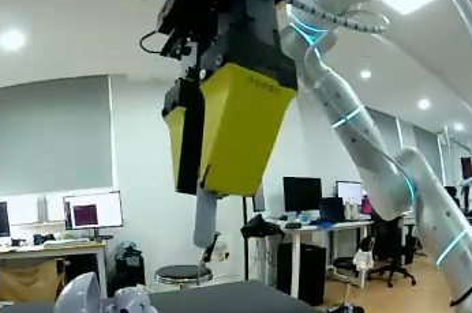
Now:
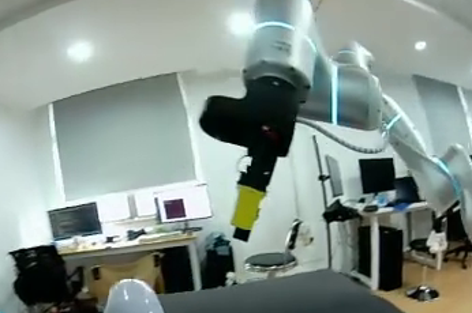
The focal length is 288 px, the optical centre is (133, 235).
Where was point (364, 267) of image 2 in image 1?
[283, 284]
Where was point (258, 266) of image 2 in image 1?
[169, 278]
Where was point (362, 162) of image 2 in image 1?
[286, 180]
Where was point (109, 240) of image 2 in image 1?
[15, 243]
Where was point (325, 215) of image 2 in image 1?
[243, 230]
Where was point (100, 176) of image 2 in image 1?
[14, 175]
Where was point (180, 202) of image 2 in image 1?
[92, 208]
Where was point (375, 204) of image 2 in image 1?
[298, 222]
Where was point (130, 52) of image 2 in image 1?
[63, 48]
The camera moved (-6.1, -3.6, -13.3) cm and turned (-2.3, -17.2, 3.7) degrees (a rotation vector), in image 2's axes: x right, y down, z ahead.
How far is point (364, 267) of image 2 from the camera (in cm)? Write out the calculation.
In image 1: (283, 284)
Lens distortion: too large to triangulate
Estimated depth ≈ 207.1 cm
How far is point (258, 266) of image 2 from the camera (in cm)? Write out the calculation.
In image 1: (169, 278)
Lens distortion: too large to triangulate
Estimated depth ≈ 167.6 cm
